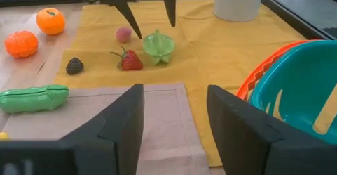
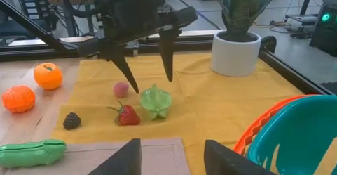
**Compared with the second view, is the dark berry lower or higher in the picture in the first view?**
higher

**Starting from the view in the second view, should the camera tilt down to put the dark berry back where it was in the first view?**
yes

